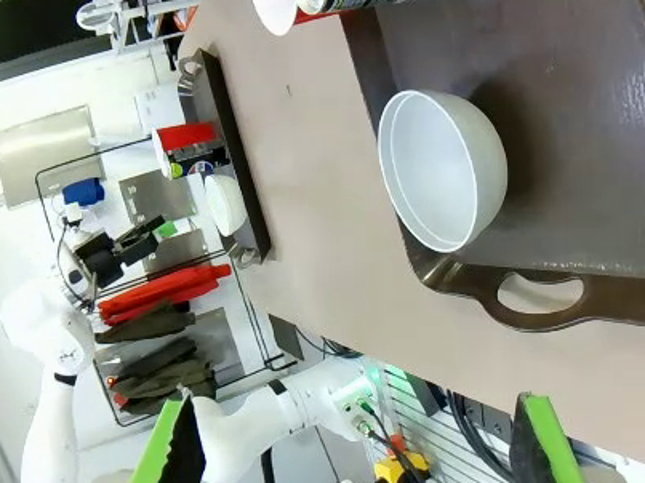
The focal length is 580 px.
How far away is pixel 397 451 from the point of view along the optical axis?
41.63 inches

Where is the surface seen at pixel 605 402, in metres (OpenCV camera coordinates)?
(0.197, 0.113, 0.363)

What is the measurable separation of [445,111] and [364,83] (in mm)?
158

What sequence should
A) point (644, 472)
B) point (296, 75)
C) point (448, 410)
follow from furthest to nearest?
1. point (448, 410)
2. point (296, 75)
3. point (644, 472)

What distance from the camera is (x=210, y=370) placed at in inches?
176.14

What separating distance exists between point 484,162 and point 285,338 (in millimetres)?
4432

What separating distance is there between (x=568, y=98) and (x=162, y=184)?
423.8 cm

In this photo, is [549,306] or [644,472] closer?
[549,306]

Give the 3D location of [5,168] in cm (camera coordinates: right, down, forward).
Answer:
(-237.6, -54.8, 389.4)

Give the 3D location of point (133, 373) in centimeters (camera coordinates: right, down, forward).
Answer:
(-146.7, 101.4, 426.4)

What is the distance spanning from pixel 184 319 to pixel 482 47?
164.13 inches

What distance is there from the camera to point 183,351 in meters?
4.424

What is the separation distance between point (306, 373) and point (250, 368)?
3.596 metres

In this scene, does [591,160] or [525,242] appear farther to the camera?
[525,242]

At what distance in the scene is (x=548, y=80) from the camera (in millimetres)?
323

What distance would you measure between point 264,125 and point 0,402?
4.117 metres

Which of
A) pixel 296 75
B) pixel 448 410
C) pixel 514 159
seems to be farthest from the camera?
pixel 448 410

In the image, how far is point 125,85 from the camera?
4.199 m

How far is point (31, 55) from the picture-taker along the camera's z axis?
12.934ft

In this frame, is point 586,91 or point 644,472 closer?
point 586,91

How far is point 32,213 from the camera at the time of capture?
397.3cm

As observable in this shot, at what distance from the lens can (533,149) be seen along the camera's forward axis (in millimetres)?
354

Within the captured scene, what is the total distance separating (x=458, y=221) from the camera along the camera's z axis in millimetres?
407
